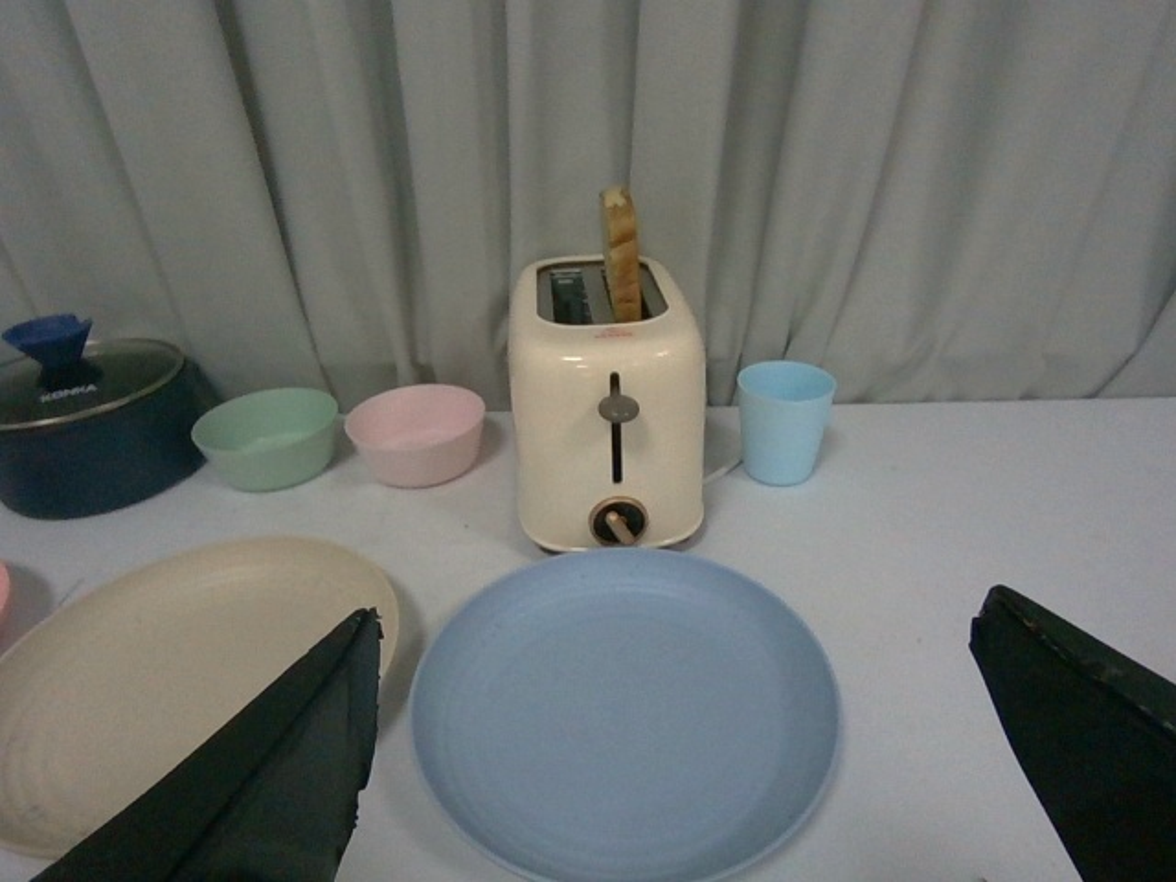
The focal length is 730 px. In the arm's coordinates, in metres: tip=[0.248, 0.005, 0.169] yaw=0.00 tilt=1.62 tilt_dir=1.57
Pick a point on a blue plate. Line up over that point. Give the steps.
Blue plate: at (627, 712)
Going straight down, the gripper lands: below the image
Offset right in the image ~ 0.004 m
Offset up in the image ~ 0.206 m
Image right, in the arm's axes = (cos(yaw), sin(yaw)) = (cos(0.00), sin(0.00)) = (1.000, 0.000)
Image up, in the arm's axes = (-sin(yaw), cos(yaw)) = (0.000, 1.000)
Move = offset right * image right + offset up * image up = 0.004 * (1.000, 0.000) + 0.206 * (0.000, 1.000) = (0.004, 0.206) m
Target = tip + move = (0.248, 0.005) + (0.004, 0.206) = (0.252, 0.211) m
Distance to move = sqrt(0.004**2 + 0.206**2) = 0.206 m
Lined up before the move (within 0.02 m)? 0.206 >= 0.02, so no
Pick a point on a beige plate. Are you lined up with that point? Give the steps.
Beige plate: at (166, 680)
Going straight down, the gripper lands: below the image
Offset right in the image ~ -0.263 m
Offset up in the image ~ 0.230 m
Image right, in the arm's axes = (cos(yaw), sin(yaw)) = (cos(0.00), sin(0.00)) = (1.000, 0.000)
Image up, in the arm's axes = (-sin(yaw), cos(yaw)) = (0.000, 1.000)
Move = offset right * image right + offset up * image up = -0.263 * (1.000, 0.000) + 0.230 * (0.000, 1.000) = (-0.263, 0.230) m
Target = tip + move = (0.248, 0.005) + (-0.263, 0.230) = (-0.015, 0.235) m
Distance to move = sqrt((-0.263)**2 + 0.230**2) = 0.349 m
Lined up (within 0.02 m)? 0.349 >= 0.02, so no
